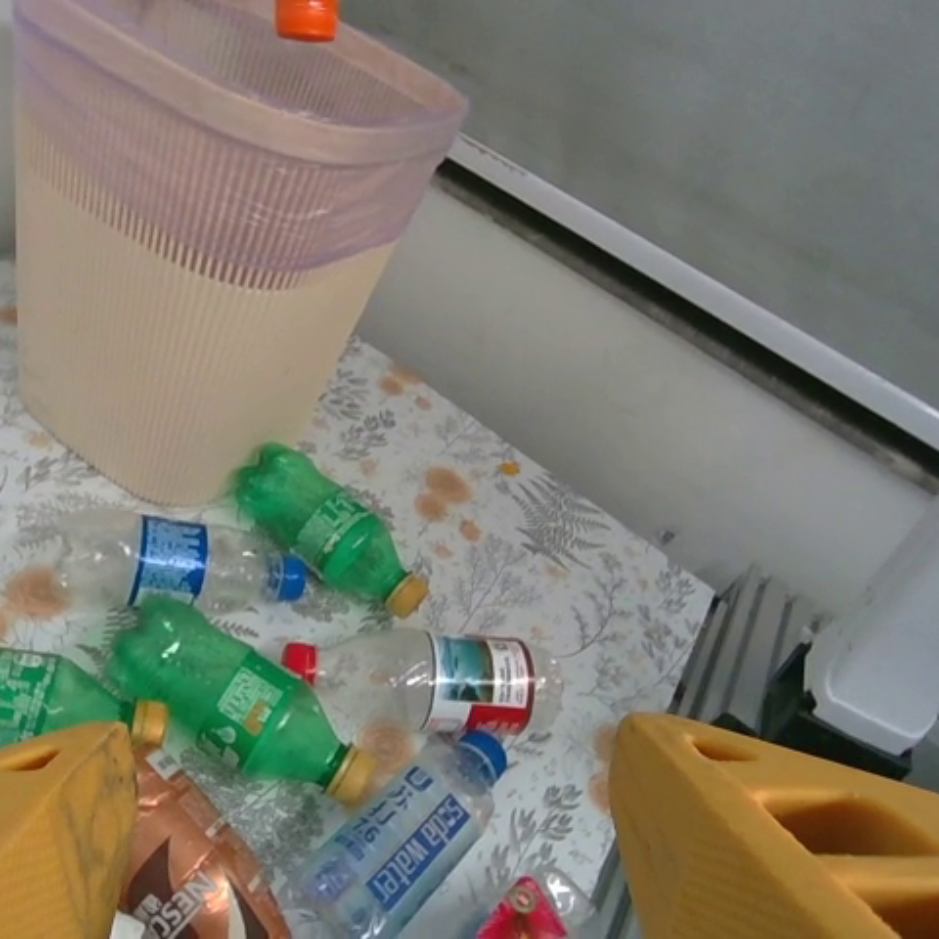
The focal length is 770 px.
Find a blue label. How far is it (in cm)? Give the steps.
Position in the image: (173, 546)
Opposite edges: (165, 593), (176, 521)
Apparent size = √((176 - 165)² + (593 - 521)²) = 73 px
Actual size ≈ 4.5 cm
Depth = focal length · actual size / apparent size = 770 · 4.5 / 73 = 47.5 cm
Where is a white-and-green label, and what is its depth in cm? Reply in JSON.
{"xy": [16, 713], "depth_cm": 36.3}
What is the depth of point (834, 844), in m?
0.071
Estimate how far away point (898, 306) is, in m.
0.663
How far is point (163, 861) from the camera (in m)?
0.338
